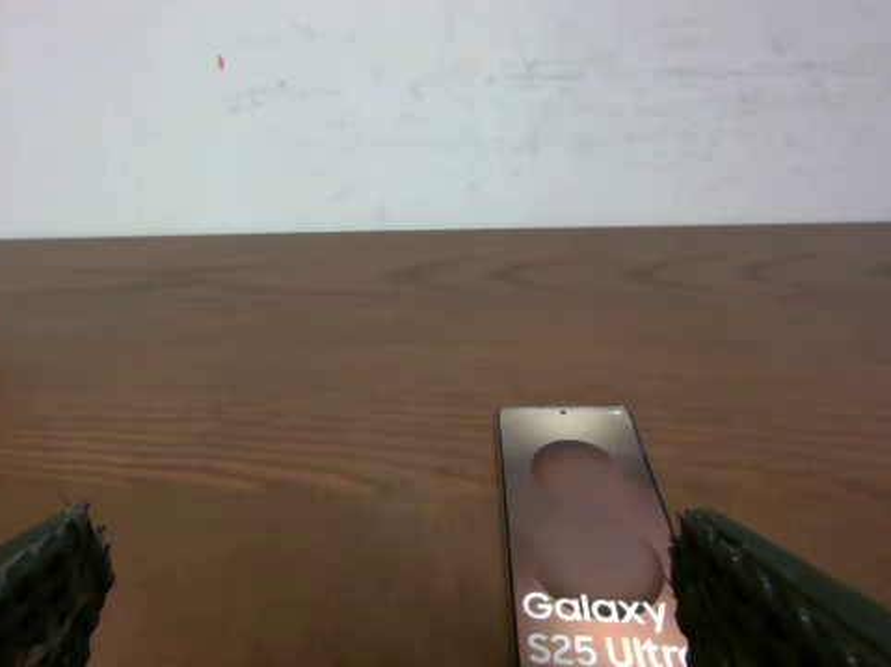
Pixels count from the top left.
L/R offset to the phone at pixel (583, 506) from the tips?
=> Probably 0.104 m right.
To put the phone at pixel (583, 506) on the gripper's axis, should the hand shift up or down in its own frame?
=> Shift down.
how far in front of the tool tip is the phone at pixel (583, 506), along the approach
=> 0.162 m in the pointing direction.
